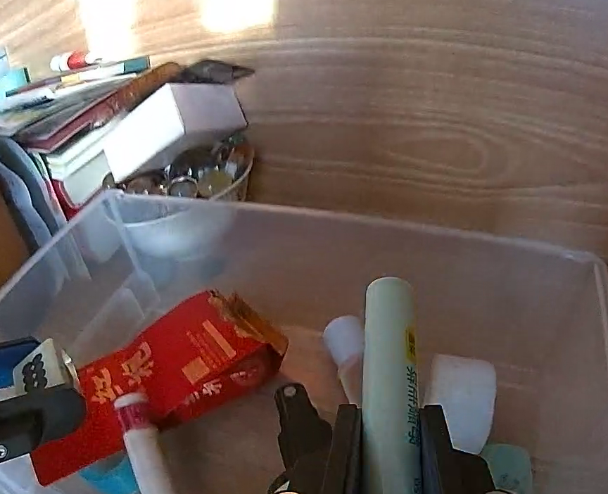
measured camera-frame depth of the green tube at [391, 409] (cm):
10.5
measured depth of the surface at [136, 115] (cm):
25.0
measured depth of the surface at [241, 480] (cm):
16.4
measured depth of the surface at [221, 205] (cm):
20.3
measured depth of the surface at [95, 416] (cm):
16.4
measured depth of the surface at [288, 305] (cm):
22.5
